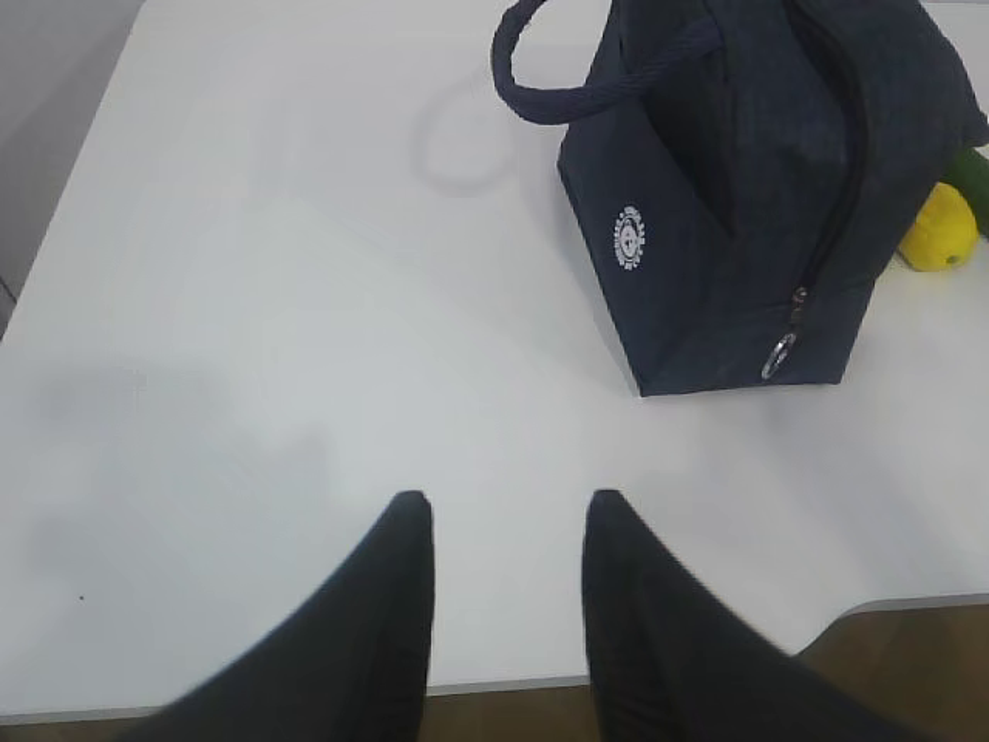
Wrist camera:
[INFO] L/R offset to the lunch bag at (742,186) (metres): 0.096 right
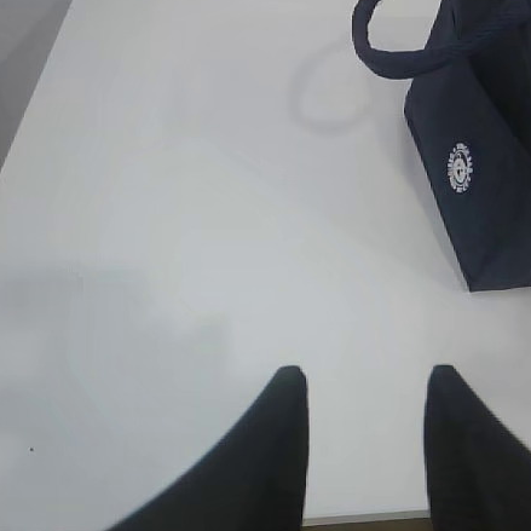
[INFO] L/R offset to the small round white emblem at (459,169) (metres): 0.066 right
